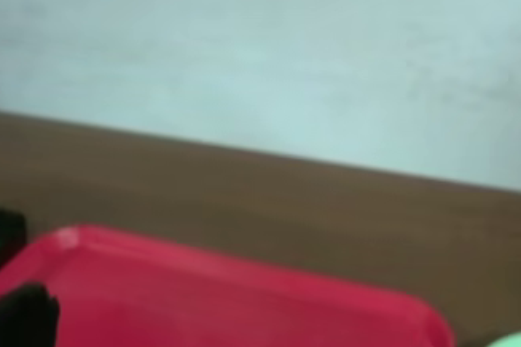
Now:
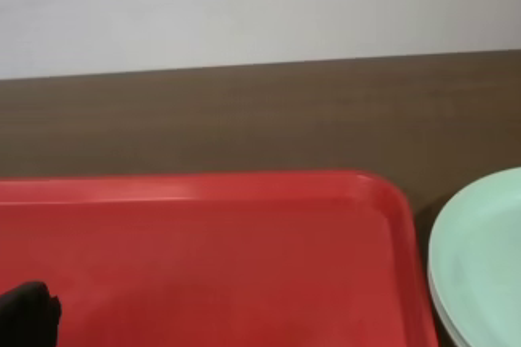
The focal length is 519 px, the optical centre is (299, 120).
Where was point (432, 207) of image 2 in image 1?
[473, 344]
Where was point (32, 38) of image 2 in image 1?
[167, 104]
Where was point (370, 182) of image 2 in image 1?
[426, 311]
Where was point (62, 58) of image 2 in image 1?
[186, 124]
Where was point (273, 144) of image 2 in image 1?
[350, 249]
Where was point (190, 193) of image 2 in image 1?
[281, 282]
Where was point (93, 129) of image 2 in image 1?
[206, 199]
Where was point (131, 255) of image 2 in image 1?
[233, 327]
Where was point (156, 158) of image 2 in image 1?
[255, 240]
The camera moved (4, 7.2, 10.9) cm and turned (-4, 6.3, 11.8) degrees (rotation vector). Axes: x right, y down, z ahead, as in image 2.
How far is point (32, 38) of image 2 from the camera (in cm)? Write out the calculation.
In image 1: (167, 104)
Lens distortion: small
Corrected for the turn = (167, 104) rotated by (4, -6.3, -11.8) degrees = (100, 101)
Shift in x = 100 - 32 = 68 px
Pixels from centre = 100 - 299 = -199 px
Depth = (focal length * move right - pixels from centre * move ahead) / shift = (519 * 4 - (-199) * 10.9) / 68 = (2076 - (-2169.1)) / 68 = 4245.1 / 68 = 62.4 cm
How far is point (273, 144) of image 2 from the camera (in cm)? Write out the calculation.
In image 1: (350, 249)
Lens distortion: small
Corrected for the turn = (350, 249) rotated by (4, -6.3, -11.8) degrees = (314, 204)
Shift in y = 204 - 144 = 60 px
Pixels from centre = 204 - 120 = 84 px
Depth = (focal length * move down - pixels from centre * move ahead) / shift = (519 * 7.2 - 84 * 10.9) / 60 = (3736.8 - 915.6) / 60 = 2821.2 / 60 = 47.0 cm
